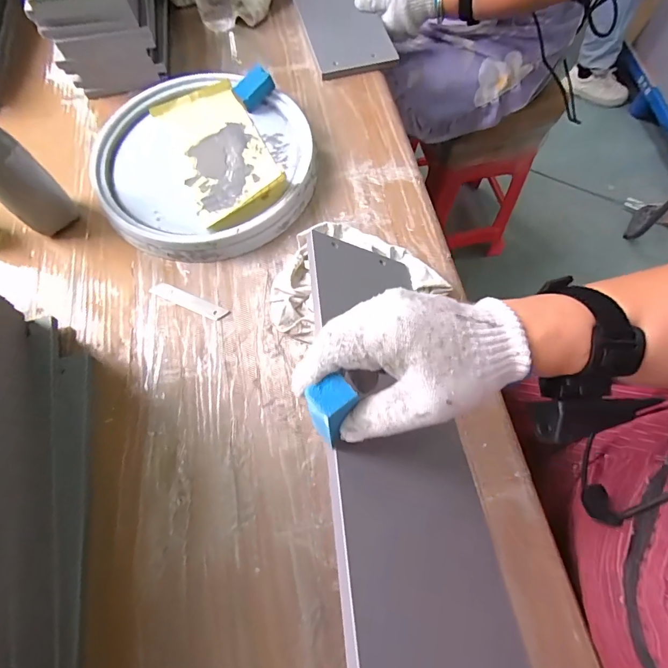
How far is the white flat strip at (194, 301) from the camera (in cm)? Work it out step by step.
Opposite edges: (152, 286), (225, 317)
Actual span ≈ 9.6 cm
Span in pixels = √((225 − 152)² + (317 − 286)²) = 79 px
Focal length ≈ 390 px
Distance = focal length × actual span ÷ span in pixels = 390 × 9.6 ÷ 79 = 47.4 cm
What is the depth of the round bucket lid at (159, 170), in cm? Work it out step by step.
Opposite edges: (89, 167), (315, 167)
Actual span ≈ 30.8 cm
Span in pixels = 315 − 89 = 226 px
Distance = focal length × actual span ÷ span in pixels = 390 × 30.8 ÷ 226 = 53.2 cm
